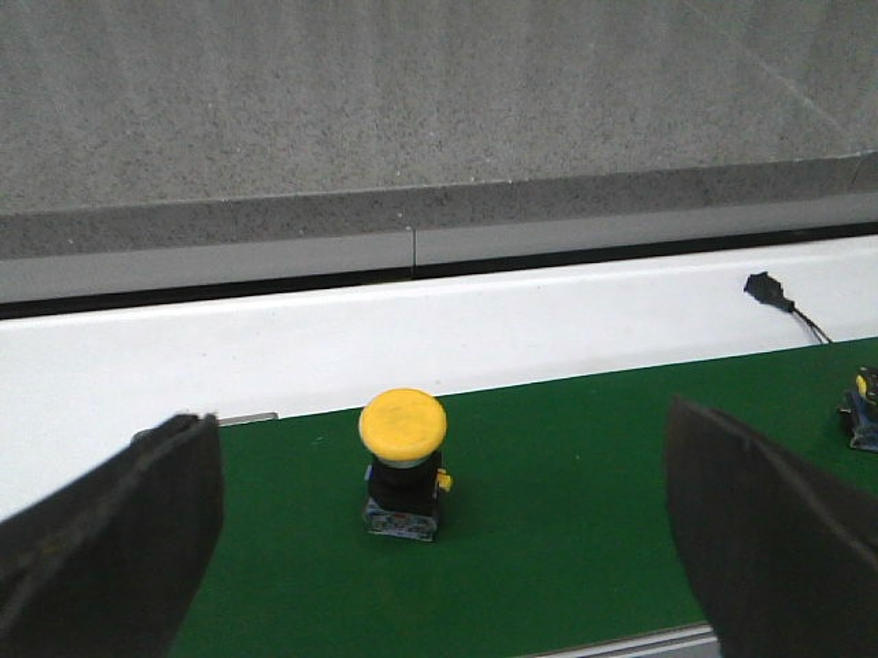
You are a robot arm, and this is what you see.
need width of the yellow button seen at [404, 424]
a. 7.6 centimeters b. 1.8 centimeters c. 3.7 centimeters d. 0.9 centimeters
c. 3.7 centimeters
